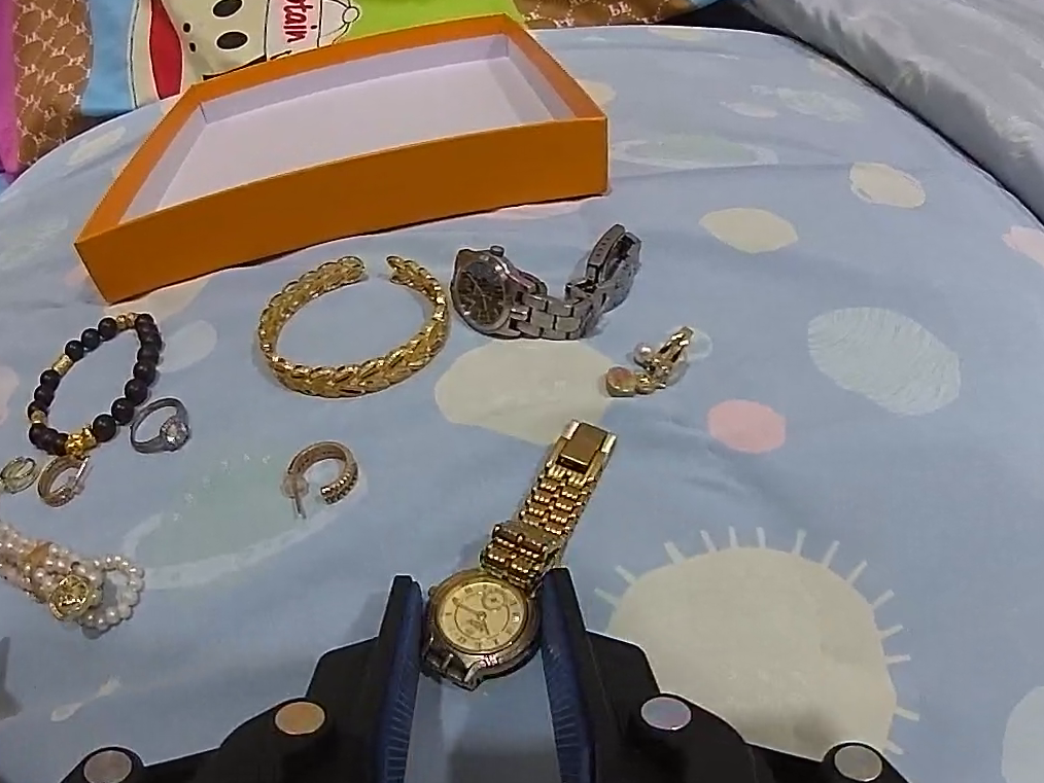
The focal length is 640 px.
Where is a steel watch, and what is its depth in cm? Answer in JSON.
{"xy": [498, 297], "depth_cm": 17.6}
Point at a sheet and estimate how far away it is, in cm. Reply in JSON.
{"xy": [921, 511], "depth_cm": 12.5}
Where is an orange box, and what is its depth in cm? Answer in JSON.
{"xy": [441, 121], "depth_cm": 29.0}
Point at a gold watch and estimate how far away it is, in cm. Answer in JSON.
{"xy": [481, 613], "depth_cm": 12.1}
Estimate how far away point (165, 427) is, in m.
0.175
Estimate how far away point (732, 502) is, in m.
0.136
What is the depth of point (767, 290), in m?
0.181
